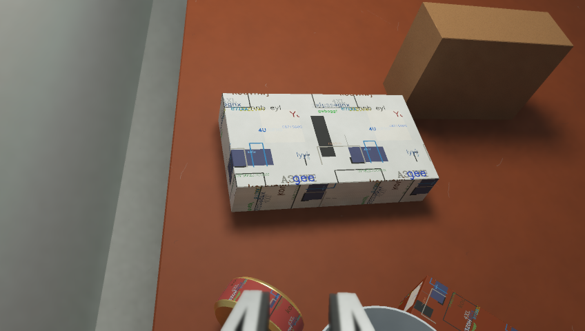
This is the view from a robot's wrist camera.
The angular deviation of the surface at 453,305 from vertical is 90 degrees.
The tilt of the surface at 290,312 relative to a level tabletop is 34 degrees.
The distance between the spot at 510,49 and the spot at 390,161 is 24 cm.
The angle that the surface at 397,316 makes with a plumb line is 0 degrees.
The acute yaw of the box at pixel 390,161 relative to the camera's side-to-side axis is 11 degrees.
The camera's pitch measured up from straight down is 39 degrees.
